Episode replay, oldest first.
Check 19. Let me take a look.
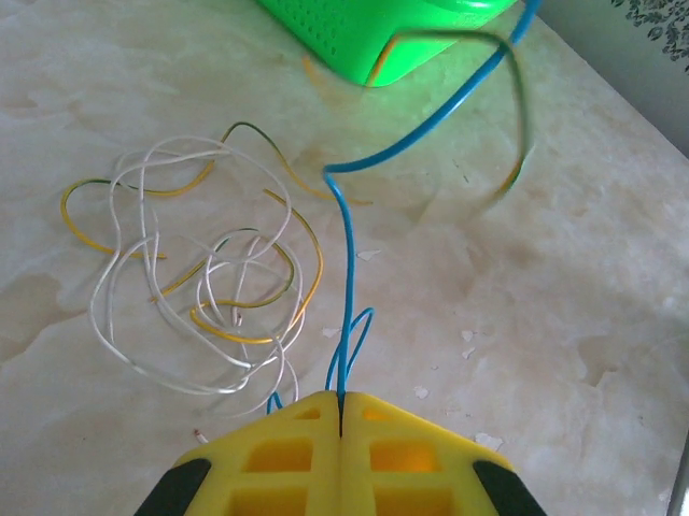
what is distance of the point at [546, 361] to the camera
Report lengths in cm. ~24.9 centimetres
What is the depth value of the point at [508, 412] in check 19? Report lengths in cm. ~22.2 centimetres
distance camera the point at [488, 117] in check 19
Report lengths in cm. ~35.1 centimetres
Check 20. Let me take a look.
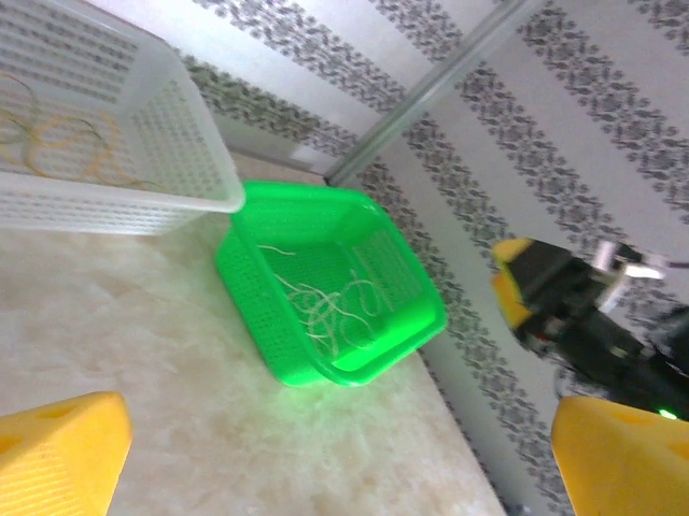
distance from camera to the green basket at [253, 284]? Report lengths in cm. ~45.8 centimetres
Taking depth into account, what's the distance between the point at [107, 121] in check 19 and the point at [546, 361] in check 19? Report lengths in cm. ~27.6 centimetres
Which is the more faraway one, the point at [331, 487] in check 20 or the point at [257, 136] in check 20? the point at [257, 136] in check 20
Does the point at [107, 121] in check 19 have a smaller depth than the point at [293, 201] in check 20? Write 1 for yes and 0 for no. 1
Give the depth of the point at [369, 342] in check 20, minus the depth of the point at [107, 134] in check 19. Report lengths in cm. 44.5 centimetres
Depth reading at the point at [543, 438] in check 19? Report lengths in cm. ~22.3 centimetres
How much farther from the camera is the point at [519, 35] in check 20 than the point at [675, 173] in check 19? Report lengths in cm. 30.0 centimetres
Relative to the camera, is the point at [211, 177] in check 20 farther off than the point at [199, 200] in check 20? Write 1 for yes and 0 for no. 1
